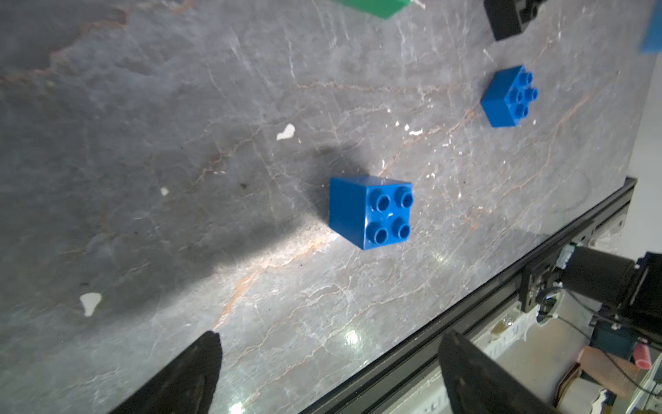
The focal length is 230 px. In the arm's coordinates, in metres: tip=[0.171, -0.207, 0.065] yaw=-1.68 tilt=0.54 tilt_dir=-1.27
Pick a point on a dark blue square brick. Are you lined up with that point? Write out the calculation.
Dark blue square brick: at (370, 211)
Where the gripper would land: (284, 274)
Offset right in the picture ≈ 0.036 m
Offset up in the picture ≈ 0.042 m
Picture right, in the arm's axes = (cos(yaw), sin(yaw)) = (cos(-1.68), sin(-1.68)) = (-0.109, -0.994)
Picture up, in the arm's axes = (-sin(yaw), cos(yaw)) = (0.994, -0.109)
Move = offset right × picture right + offset up × picture up = 0.036 × (-0.109, -0.994) + 0.042 × (0.994, -0.109) = (0.038, -0.040) m
New position = tip + move = (0.171, -0.207) + (0.038, -0.040) = (0.209, -0.247) m
Distance to move = √(0.038² + (-0.040)²) = 0.055 m
Lined up (within 0.02 m)? 0.055 ≥ 0.02, so no
